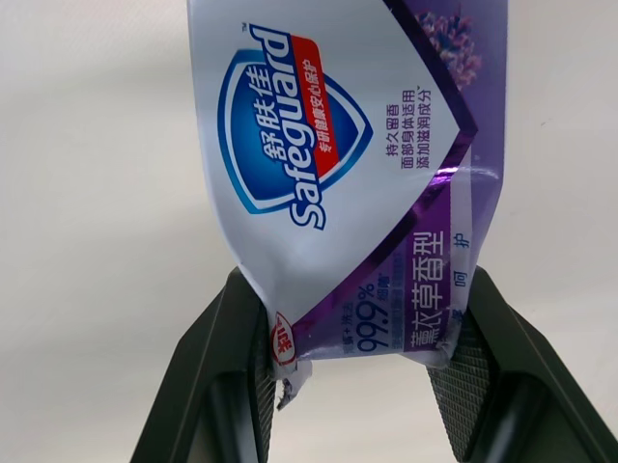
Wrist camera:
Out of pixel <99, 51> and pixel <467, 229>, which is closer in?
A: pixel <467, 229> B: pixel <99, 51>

A

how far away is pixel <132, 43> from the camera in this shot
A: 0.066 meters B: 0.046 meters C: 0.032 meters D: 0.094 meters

D

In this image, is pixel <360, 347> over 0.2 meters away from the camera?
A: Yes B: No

B

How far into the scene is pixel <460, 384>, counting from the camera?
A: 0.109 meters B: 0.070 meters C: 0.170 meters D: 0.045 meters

B

